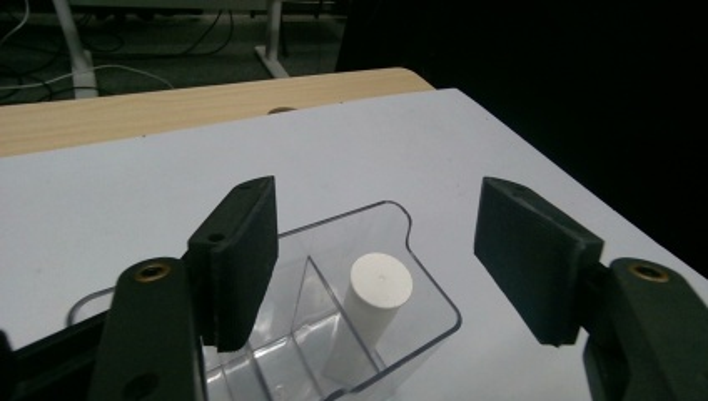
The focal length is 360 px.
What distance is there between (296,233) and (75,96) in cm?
146.8

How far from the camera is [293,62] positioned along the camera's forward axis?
5.899ft

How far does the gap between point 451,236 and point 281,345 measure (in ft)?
0.541

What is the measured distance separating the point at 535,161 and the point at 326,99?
0.259 metres

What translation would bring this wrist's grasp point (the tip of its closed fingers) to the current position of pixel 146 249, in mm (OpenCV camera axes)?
(-147, 30, 125)

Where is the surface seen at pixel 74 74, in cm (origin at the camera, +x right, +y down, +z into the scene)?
(-99.6, -45.0, 127.9)

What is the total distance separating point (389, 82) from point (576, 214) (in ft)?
0.976

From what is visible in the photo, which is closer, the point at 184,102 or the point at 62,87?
the point at 184,102

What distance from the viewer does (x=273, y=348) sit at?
0.212 m

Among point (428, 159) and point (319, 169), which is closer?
point (319, 169)

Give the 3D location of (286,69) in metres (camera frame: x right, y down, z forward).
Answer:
(-0.327, -0.632, 1.741)

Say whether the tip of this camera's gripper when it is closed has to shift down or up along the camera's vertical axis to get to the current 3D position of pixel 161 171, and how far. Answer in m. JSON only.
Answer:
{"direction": "up", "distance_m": 0.025}

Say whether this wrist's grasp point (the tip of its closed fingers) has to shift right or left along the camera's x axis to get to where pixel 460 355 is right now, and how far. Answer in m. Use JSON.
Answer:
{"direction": "right", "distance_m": 0.059}

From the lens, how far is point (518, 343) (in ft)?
0.822

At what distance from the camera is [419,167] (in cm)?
36.0

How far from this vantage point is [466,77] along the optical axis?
98.2 cm

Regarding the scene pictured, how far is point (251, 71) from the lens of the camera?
1.650 m

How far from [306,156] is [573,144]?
2.109 ft

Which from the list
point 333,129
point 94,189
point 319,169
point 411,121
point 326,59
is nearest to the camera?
point 94,189

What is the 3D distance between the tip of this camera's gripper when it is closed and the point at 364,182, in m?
0.216

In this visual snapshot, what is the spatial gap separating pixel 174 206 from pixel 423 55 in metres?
1.000

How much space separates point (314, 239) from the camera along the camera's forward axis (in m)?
0.157

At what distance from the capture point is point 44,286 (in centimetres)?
20.7

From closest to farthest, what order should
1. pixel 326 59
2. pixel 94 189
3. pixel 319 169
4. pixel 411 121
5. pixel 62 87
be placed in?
pixel 94 189 < pixel 319 169 < pixel 411 121 < pixel 62 87 < pixel 326 59

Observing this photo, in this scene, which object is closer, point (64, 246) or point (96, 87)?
point (64, 246)

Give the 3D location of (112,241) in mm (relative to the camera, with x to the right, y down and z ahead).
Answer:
(-158, 27, 235)

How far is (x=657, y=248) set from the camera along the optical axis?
0.356m
